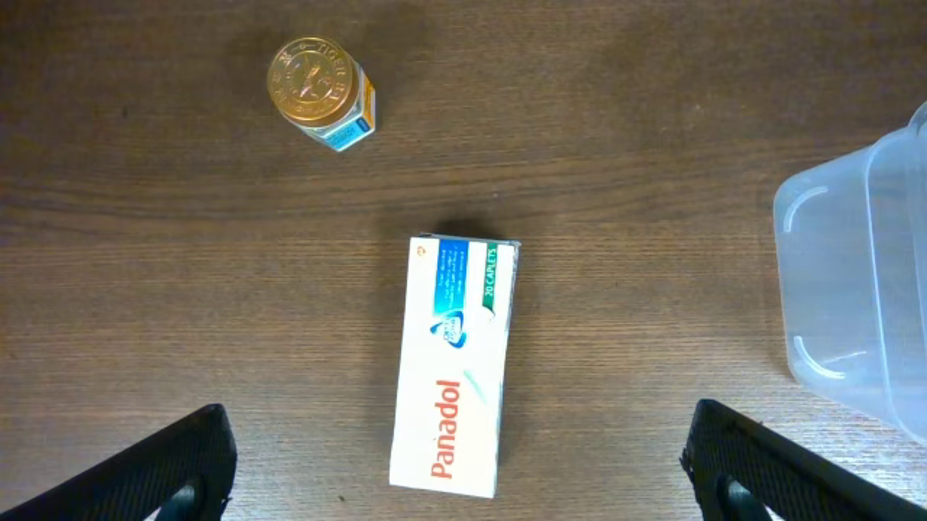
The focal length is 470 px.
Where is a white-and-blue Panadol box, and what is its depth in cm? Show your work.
Location: (461, 268)
Opposite edges: (440, 489), (465, 239)
Size in pixels = √((465 − 440)² + (489 − 239)²) = 251 px
Real size ≈ 11.9 cm
Depth = focal length × real size / size in pixels = 470 × 11.9 / 251 = 22.3 cm
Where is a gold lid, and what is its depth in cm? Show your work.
Location: (310, 73)
Opposite edges: (267, 82), (357, 82)
Size in pixels = 357 − 267 = 90 px
Real size ≈ 4.0 cm
Depth = focal length × real size / size in pixels = 470 × 4.0 / 90 = 20.9 cm
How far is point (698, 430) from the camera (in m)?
0.09
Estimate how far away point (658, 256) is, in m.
0.25
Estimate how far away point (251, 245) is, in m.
0.26
